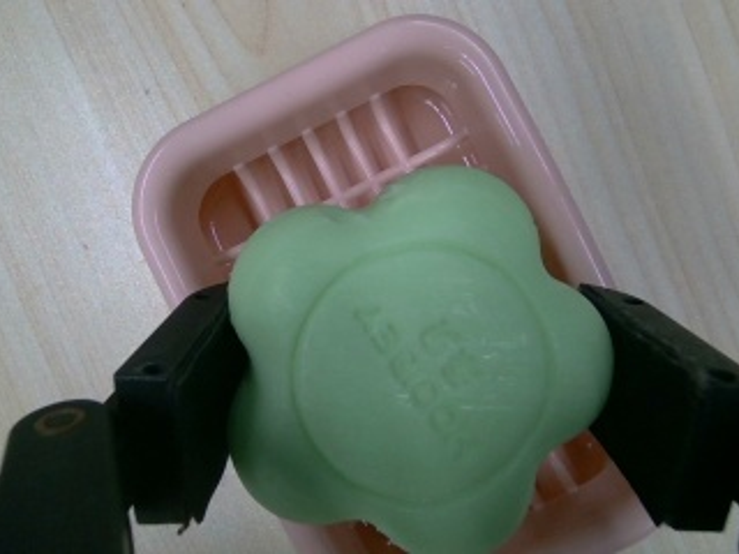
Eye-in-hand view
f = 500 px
- the spot at pixel (178,213) z distance from camera: 10.5 centimetres.
- the spot at pixel (310,160) observed depth: 11.9 centimetres.
- distance from camera to the spot at pixel (463,345): 6.8 centimetres.
- depth at the spot at pixel (88,273): 13.4 centimetres.
